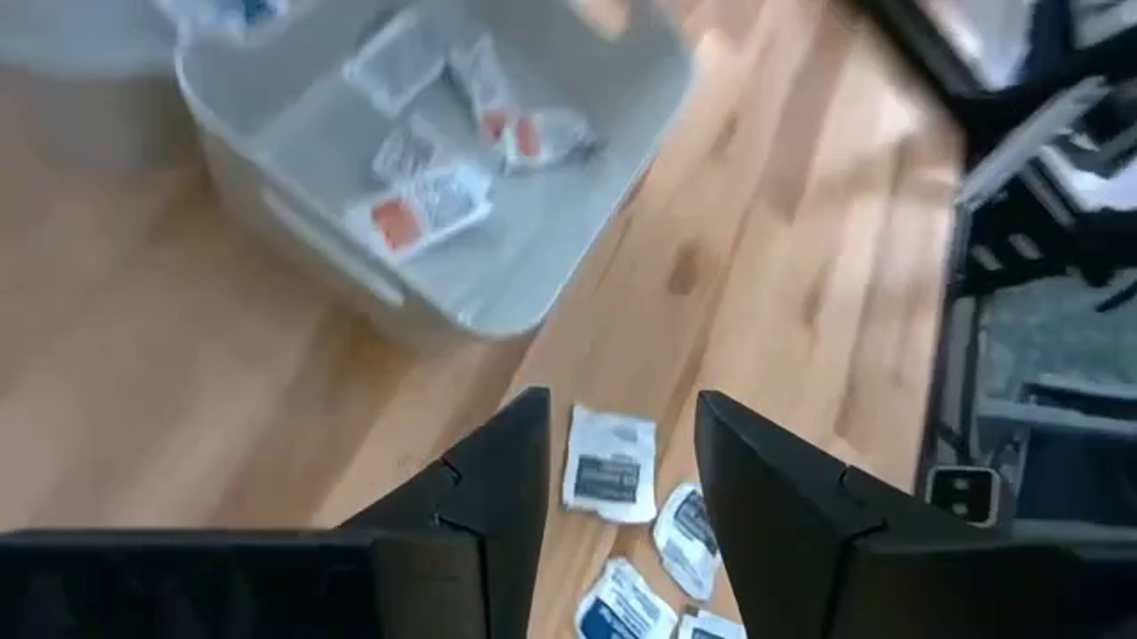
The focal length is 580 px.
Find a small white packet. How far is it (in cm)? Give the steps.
Location: (684, 542)
Edges: (671, 496), (704, 601)
Apparent span = √((704 - 671)² + (601 - 496)²) = 110 px
Real span ≈ 5.7 cm
Depth = focal length · real span / apparent span = 580 · 5.7 / 110 = 30.1 cm
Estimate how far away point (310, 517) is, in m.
0.223
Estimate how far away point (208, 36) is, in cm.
17.3
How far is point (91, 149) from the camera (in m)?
0.207
